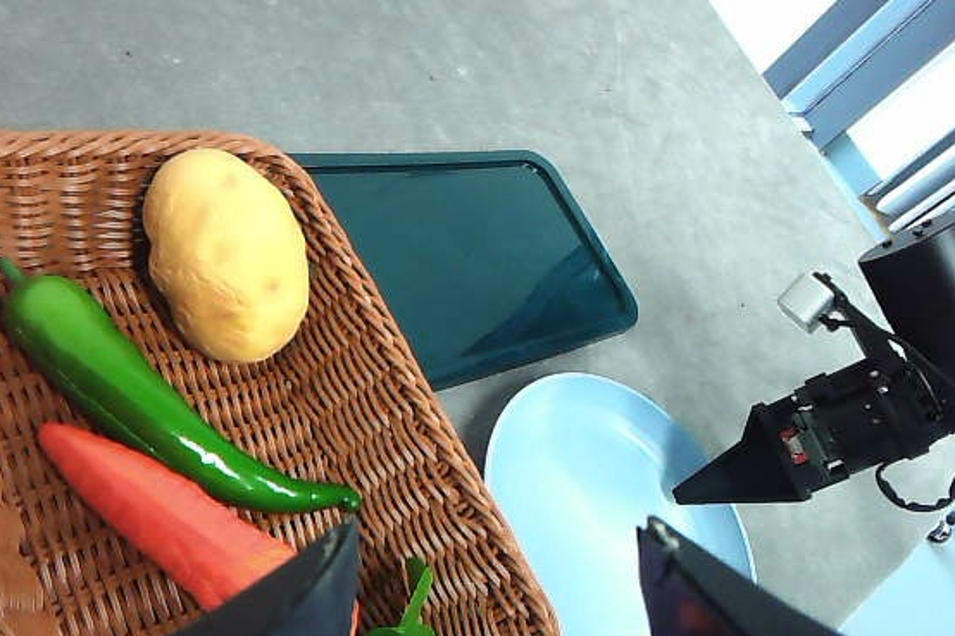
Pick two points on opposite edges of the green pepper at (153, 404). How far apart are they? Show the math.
Physical size: about 13.9 cm
Edge pixels: (7, 296), (296, 511)
Size in pixels = sqrt((296 - 7)^2 + (511 - 296)^2) = 360 px
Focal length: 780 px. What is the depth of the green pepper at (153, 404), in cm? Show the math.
Distance = focal length * physical size / size in pixels = 780 * 13.9 / 360 = 30.1 cm
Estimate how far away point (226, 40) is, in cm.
48.6
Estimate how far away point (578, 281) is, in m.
0.566
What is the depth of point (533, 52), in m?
0.700
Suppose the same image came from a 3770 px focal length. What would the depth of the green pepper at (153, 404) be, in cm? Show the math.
Distance = focal length * physical size / size in pixels = 3770 * 13.9 / 360 = 145.6 cm
